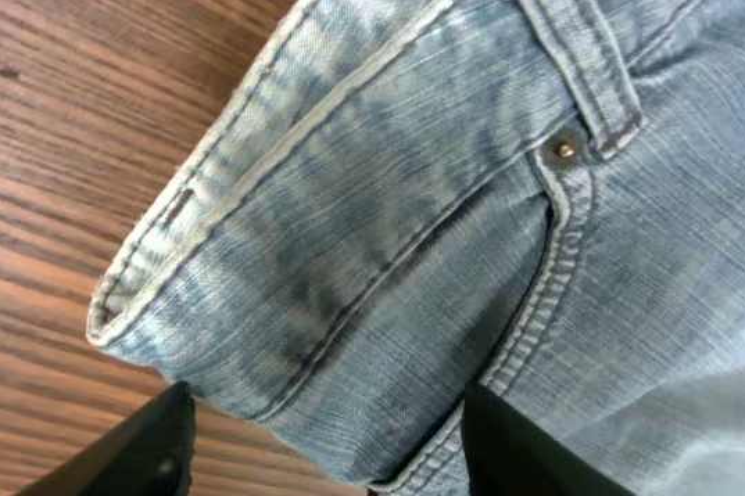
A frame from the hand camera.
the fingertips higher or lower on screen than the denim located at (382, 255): lower
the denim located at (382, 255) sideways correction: right 1.2 cm
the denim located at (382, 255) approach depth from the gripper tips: 1.8 cm
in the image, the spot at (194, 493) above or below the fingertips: below
